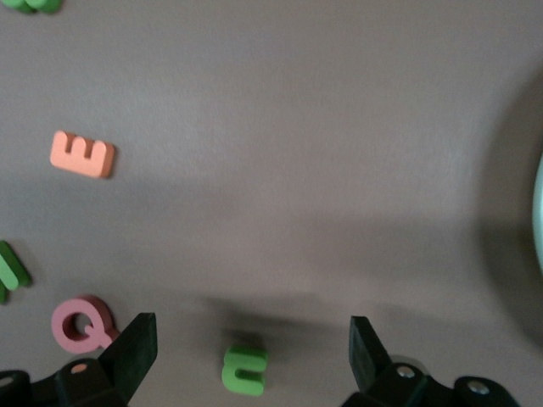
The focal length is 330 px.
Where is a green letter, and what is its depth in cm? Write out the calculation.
Pixel: (244, 370)
Edges: (223, 367), (264, 372)
Span in the image = √((264 − 223)² + (372 − 367)²) = 41 px
Real span ≈ 2.4 cm
Depth = focal length × real span / span in the image = 330 × 2.4 / 41 = 19.3 cm
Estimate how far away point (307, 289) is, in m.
0.183
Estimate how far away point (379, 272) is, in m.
0.179
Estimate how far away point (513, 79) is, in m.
0.166
